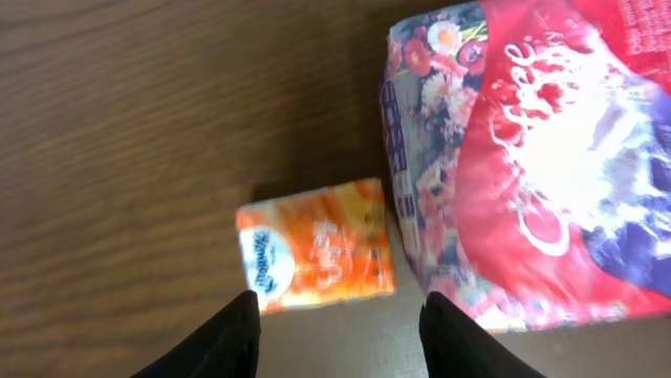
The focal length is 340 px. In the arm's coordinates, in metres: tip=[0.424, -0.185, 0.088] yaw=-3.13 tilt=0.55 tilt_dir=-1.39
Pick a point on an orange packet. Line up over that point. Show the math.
Orange packet: pixel (318, 263)
Where the gripper would land: (349, 273)
Error right in the picture ≈ -0.015 m
Error up in the picture ≈ 0.004 m
Picture right, in the arm's axes = (cos(yaw), sin(yaw)) = (cos(-3.13), sin(-3.13)) = (-1.000, -0.012)
Picture up, in the arm's axes = (-sin(yaw), cos(yaw)) = (0.012, -1.000)
Move = error right * picture right + error up * picture up = -0.015 * (-1.000, -0.012) + 0.004 * (0.012, -1.000) = (0.015, -0.004) m
New position = tip + move = (0.424, -0.185) + (0.015, -0.004) = (0.439, -0.189) m
Distance to move = sqrt(0.015^2 + (-0.004)^2) = 0.016 m
Lined up before moving (within 0.02 m)? 0.016 < 0.02, so yes
